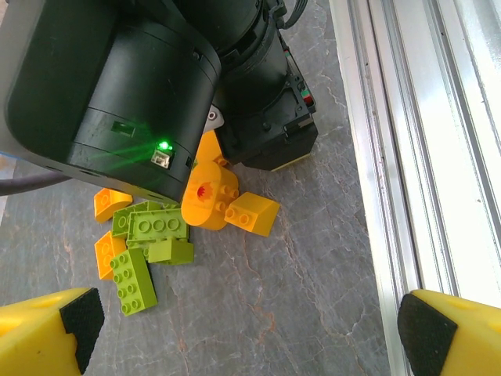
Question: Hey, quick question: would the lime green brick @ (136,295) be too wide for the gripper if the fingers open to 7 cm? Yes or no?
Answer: No.

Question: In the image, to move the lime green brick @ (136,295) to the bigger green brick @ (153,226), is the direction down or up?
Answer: up

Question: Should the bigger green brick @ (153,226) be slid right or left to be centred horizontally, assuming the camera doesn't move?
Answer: right

